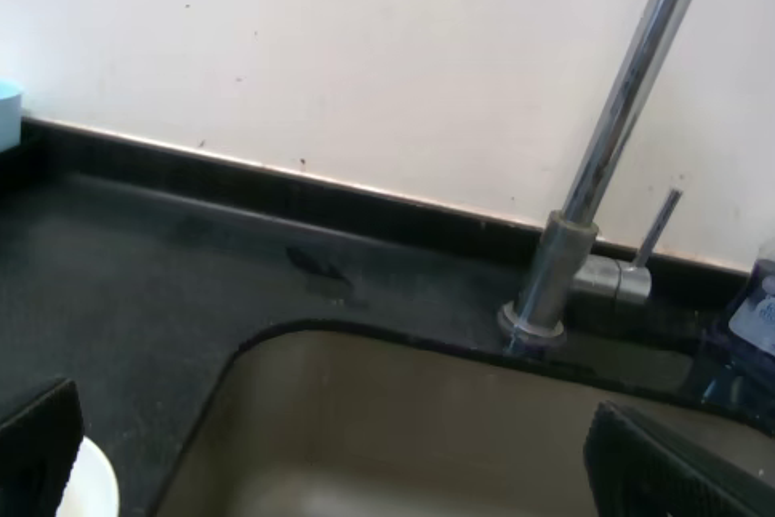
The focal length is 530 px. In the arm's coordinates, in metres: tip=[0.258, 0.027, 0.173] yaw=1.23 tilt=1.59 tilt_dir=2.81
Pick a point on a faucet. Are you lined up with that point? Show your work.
Faucet: pixel (610, 165)
Spot straight below the gripper: below the image
Offset right in the image ≈ 0.185 m
Offset up in the image ≈ 0.269 m
Image right, in the arm's axes = (cos(yaw), sin(yaw)) = (cos(1.23), sin(1.23)) = (0.334, 0.942)
Image up, in the arm's axes = (-sin(yaw), cos(yaw)) = (-0.942, 0.334)
Move = offset right · image right + offset up · image up = 0.185 · (0.334, 0.942) + 0.269 · (-0.942, 0.334) = (-0.192, 0.264) m
Target = tip + move = (0.258, 0.027) + (-0.192, 0.264) = (0.066, 0.291) m
Length of the move = √((-0.192)² + 0.264²) = 0.326 m
Lined up (within 0.02 m)? 0.326 ≥ 0.02, so no
